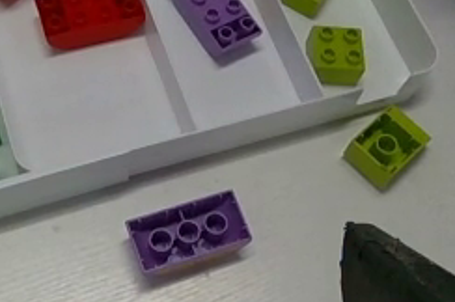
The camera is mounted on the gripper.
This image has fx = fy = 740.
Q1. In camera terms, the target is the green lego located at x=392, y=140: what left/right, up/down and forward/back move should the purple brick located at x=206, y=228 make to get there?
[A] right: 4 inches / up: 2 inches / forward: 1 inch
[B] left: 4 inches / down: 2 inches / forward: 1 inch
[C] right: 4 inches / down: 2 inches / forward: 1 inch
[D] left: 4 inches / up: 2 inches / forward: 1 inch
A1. A

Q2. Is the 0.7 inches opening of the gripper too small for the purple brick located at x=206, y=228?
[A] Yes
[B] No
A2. A

